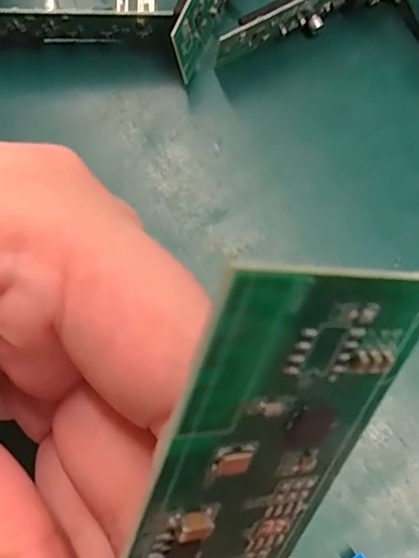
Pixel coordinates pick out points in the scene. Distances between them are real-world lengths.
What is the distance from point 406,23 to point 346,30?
0.021m

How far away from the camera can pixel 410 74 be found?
0.192 metres

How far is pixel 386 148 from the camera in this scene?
18.3cm

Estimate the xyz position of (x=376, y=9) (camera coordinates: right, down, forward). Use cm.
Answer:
(6.0, -9.7, 19.7)

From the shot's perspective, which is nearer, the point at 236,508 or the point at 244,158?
the point at 236,508

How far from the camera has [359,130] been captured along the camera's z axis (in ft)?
0.607

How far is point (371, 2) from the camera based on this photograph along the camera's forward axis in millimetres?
195

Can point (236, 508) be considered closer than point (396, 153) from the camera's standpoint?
Yes

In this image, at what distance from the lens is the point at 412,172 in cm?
18.1

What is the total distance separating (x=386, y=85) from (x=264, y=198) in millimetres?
59

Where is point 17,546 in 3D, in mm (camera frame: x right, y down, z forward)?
(-25, 35, 70)

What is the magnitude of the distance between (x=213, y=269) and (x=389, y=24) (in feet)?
0.362

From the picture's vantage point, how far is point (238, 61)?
193 millimetres

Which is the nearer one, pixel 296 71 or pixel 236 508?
pixel 236 508

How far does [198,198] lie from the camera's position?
18.2 cm

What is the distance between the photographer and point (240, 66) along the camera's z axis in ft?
0.637

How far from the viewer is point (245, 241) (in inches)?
7.01

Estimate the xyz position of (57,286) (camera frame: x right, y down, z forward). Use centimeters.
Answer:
(-1.9, 0.1, 6.7)

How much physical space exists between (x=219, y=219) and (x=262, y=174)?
22 millimetres

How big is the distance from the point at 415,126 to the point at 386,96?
15 mm
